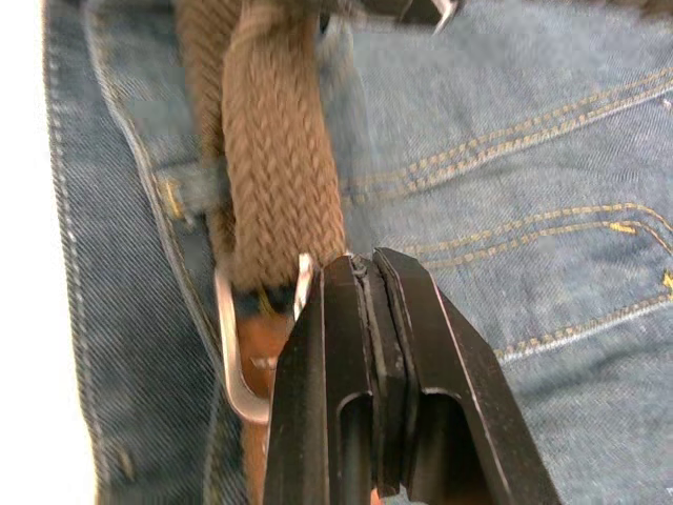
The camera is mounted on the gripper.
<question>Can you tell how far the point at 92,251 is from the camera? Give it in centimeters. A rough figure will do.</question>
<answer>roughly 12 centimeters</answer>
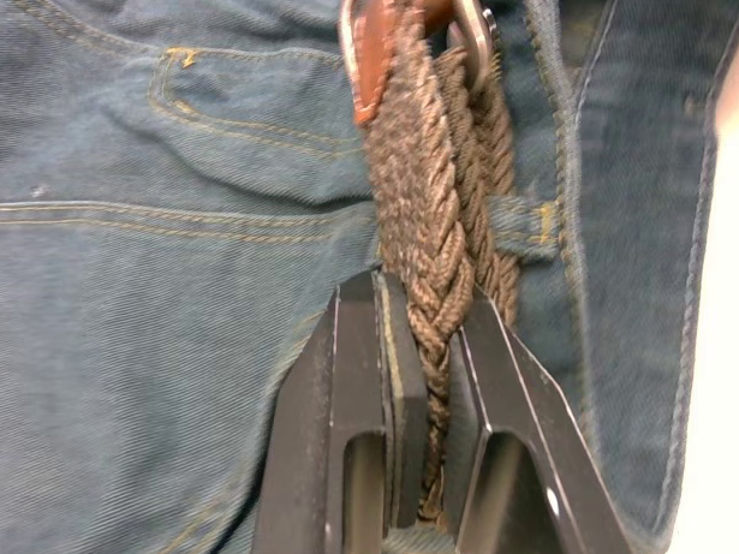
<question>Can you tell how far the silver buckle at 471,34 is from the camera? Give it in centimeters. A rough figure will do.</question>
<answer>roughly 9 centimeters</answer>
